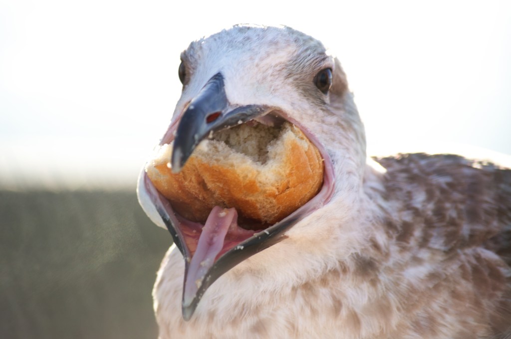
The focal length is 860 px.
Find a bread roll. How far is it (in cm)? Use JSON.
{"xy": [242, 173], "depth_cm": 31.2}
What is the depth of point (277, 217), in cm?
32.1
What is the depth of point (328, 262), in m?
0.349
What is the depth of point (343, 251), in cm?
35.1
